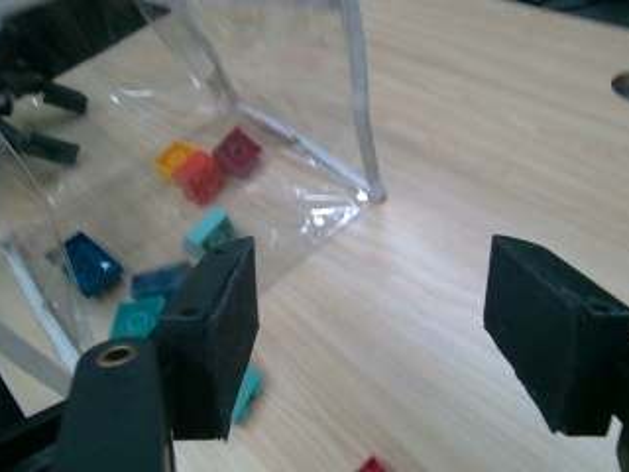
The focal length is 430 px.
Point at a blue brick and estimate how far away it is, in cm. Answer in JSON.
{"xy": [213, 231], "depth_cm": 30.5}
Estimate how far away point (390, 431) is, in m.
0.238
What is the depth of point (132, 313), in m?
0.279
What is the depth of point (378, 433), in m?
0.239
